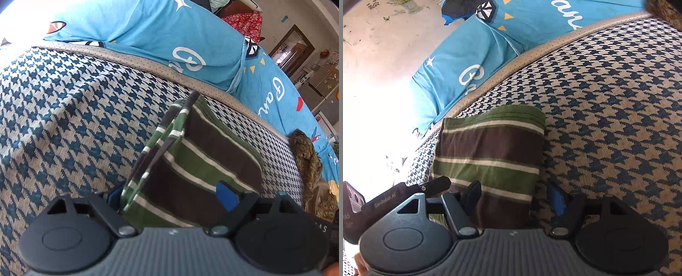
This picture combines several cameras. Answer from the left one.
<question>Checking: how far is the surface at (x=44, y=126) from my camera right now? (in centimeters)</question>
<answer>approx. 13.1 cm</answer>
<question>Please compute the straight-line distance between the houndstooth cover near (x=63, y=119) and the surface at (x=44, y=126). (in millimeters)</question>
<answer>approx. 27 mm</answer>
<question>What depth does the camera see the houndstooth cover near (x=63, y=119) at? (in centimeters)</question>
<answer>approx. 15.1 cm</answer>
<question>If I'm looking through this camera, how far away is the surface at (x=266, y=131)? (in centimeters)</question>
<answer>approx. 42.7 cm</answer>
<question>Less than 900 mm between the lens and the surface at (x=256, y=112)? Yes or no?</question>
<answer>yes</answer>
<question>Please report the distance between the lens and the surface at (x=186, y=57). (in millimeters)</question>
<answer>approx. 310 mm</answer>
